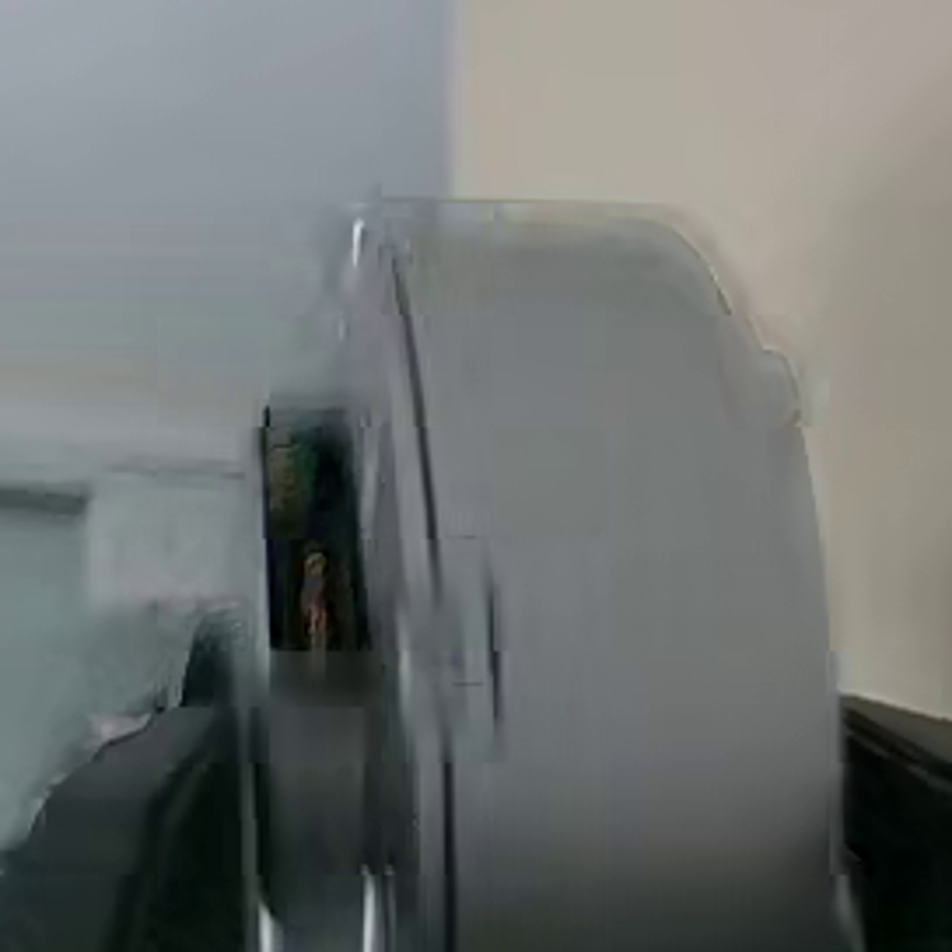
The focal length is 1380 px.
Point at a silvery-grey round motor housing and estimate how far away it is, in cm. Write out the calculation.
Pixel: (558, 708)
Edges: (267, 763), (838, 763)
Span in the image = 838 - 267 = 571 px
Actual span ~ 3.5 cm
Depth = focal length * actual span / span in the image = 1380 * 3.5 / 571 = 8.5 cm
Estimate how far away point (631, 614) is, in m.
0.08
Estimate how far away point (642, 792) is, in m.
0.08
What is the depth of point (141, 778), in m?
0.08
